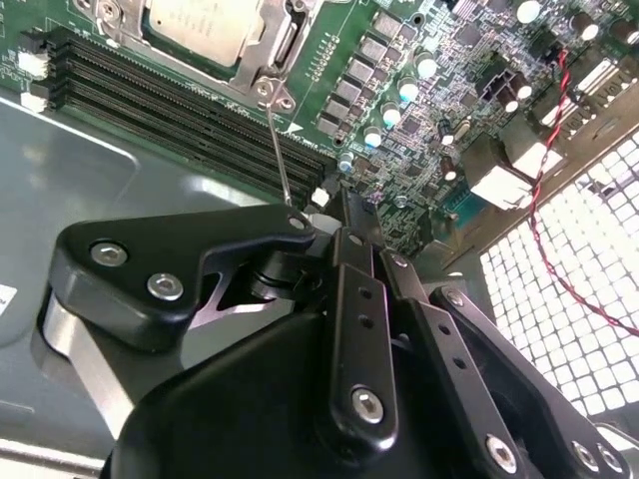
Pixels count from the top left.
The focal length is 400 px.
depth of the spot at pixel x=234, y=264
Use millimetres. 97 mm.
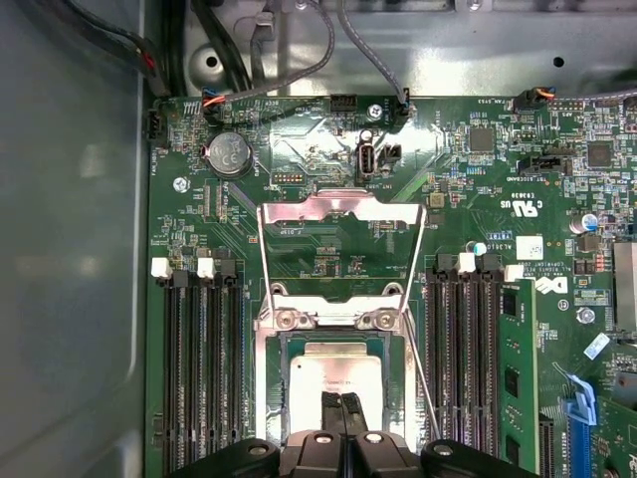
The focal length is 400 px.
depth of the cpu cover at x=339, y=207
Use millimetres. 140 mm.
